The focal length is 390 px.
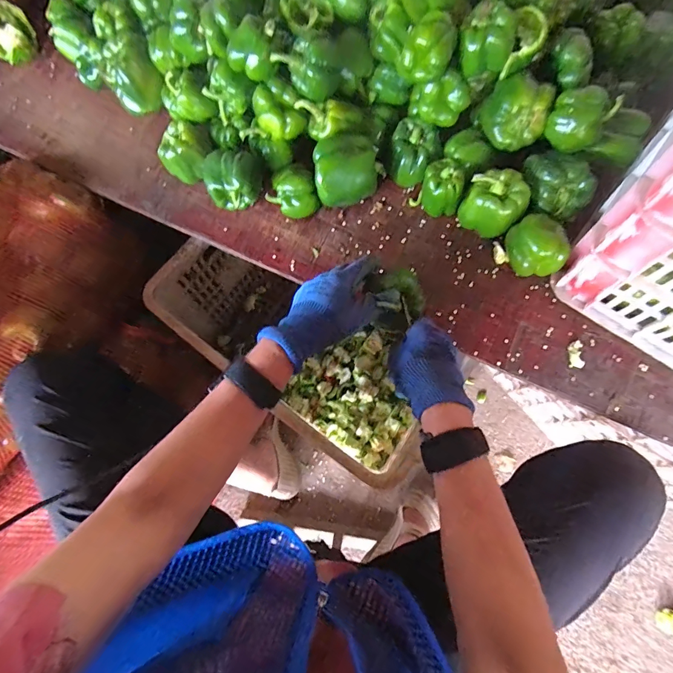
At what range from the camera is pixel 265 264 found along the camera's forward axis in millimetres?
582

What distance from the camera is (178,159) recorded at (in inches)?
22.97

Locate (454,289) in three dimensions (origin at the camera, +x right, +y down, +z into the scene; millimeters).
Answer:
(164, -65, 539)

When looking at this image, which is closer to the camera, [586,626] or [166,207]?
[166,207]

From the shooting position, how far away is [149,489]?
1.039ft

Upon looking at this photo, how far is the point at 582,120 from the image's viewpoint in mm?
467

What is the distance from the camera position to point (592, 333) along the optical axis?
1.653 feet

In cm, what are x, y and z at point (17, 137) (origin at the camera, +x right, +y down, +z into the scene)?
(-56.9, -35.5, 68.8)

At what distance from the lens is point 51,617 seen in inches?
8.36

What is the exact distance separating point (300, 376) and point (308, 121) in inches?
18.84

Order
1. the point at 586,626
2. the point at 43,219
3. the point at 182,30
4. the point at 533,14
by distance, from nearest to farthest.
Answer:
1. the point at 533,14
2. the point at 182,30
3. the point at 43,219
4. the point at 586,626

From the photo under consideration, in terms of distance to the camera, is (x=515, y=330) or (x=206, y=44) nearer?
(x=515, y=330)

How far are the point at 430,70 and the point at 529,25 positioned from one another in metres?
0.136

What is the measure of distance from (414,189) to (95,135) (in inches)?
23.71

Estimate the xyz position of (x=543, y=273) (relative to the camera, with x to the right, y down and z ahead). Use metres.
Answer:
(0.276, -0.083, 0.513)

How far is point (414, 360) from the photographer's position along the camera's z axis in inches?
16.02

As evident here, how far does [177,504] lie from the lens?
12.67 inches

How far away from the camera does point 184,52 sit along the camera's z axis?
58.0 centimetres

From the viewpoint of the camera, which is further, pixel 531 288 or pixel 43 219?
pixel 43 219

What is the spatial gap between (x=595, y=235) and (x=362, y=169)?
0.981ft

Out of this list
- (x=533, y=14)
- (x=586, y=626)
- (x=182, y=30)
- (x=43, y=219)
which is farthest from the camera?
(x=586, y=626)

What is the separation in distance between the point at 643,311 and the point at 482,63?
1.167ft

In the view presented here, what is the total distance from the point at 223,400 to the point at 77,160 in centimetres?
64.4
